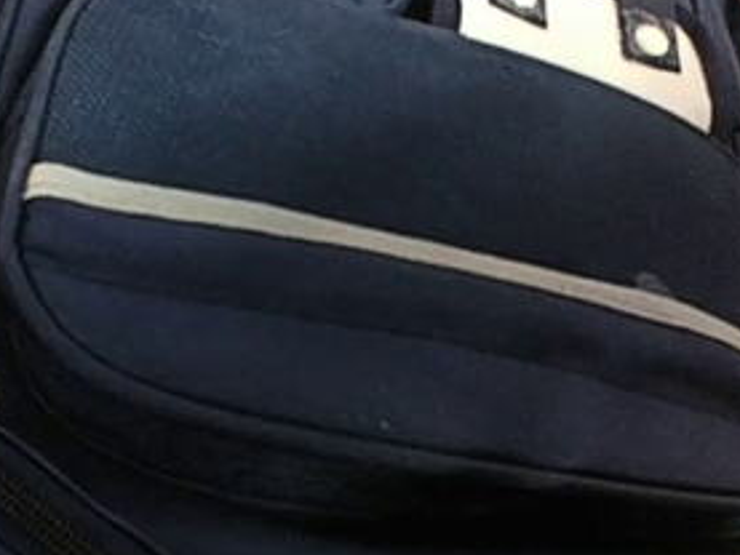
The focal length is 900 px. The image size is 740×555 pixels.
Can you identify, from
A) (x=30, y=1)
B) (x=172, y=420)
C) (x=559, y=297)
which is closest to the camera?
(x=172, y=420)

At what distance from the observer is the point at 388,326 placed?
0.185 m

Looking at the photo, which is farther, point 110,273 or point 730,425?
point 730,425

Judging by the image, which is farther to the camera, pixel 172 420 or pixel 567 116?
pixel 567 116

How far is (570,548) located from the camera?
0.587 ft

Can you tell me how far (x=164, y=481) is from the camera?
16.8 cm

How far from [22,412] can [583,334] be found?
11.9 cm

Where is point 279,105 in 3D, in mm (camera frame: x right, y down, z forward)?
(-21, -41, 211)

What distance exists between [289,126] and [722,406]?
121mm

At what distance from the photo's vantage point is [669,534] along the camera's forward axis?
186mm

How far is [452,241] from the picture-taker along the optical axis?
0.654ft

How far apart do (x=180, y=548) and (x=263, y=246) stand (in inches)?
2.48

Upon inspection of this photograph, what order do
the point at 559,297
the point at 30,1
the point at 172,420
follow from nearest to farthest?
the point at 172,420
the point at 559,297
the point at 30,1

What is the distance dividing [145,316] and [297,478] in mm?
43

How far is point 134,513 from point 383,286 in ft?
0.224

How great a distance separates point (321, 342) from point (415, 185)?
49 mm

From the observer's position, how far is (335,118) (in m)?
0.212

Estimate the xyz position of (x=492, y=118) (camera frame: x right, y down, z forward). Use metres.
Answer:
(0.031, -0.041, 0.226)

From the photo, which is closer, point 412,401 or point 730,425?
point 412,401

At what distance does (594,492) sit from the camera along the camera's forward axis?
0.581 feet

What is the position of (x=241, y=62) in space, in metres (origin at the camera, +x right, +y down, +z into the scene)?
(-0.031, -0.053, 0.216)

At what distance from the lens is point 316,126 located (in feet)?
0.686

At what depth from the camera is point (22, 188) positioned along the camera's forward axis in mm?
178
